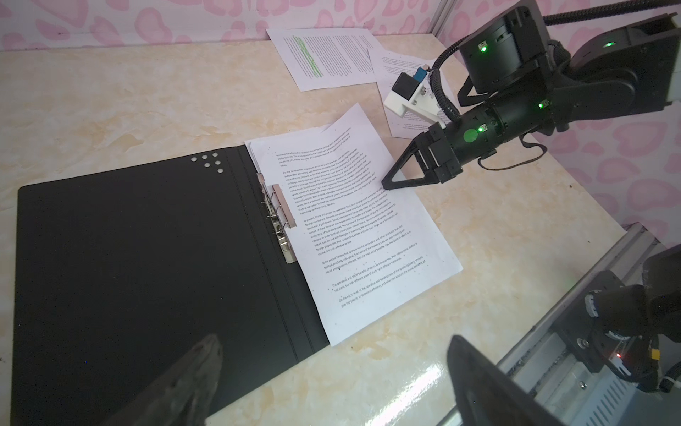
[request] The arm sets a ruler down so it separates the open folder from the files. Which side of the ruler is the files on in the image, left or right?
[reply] right
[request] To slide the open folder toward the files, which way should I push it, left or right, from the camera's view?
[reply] right
